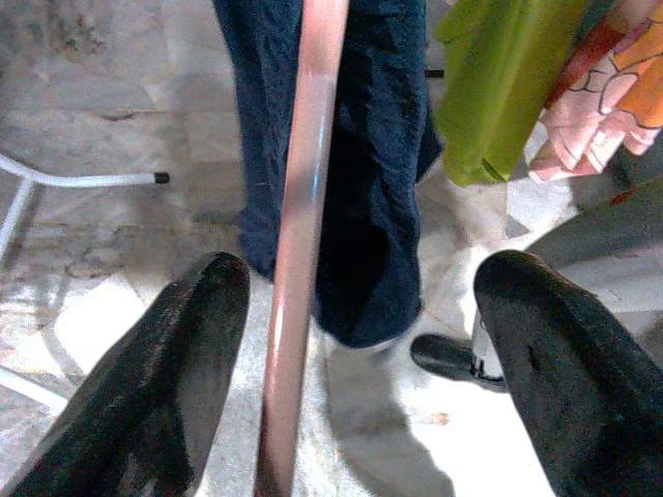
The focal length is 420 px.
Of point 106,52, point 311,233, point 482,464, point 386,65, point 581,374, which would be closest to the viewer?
point 581,374

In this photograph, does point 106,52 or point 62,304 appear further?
point 106,52

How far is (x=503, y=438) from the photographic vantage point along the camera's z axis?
0.68 m

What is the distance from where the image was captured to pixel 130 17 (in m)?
1.05

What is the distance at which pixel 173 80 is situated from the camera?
97.3cm

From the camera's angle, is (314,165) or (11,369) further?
(11,369)

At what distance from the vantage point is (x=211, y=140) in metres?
0.91

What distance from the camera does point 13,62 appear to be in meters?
0.98

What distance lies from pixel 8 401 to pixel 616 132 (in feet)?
3.12

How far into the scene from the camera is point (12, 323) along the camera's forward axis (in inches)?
29.08

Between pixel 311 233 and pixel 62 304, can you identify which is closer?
pixel 311 233

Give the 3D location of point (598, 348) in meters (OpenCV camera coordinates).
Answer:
(0.040, 0.015, 0.064)

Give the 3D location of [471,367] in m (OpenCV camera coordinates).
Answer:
(0.228, 0.197, 0.700)

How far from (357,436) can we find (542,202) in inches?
23.20

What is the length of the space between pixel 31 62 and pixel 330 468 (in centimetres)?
110.3

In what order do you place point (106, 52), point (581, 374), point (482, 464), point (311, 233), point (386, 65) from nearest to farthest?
point (581, 374) < point (311, 233) < point (386, 65) < point (482, 464) < point (106, 52)

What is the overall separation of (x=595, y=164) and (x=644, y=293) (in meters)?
0.24

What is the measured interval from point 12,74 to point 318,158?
1.19m

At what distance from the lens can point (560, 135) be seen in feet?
1.67

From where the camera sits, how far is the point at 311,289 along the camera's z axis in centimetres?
11.1

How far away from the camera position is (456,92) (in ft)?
1.50

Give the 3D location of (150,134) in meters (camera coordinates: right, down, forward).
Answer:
(-0.402, -0.251, 0.910)

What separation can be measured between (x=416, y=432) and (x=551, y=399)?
66.8 centimetres
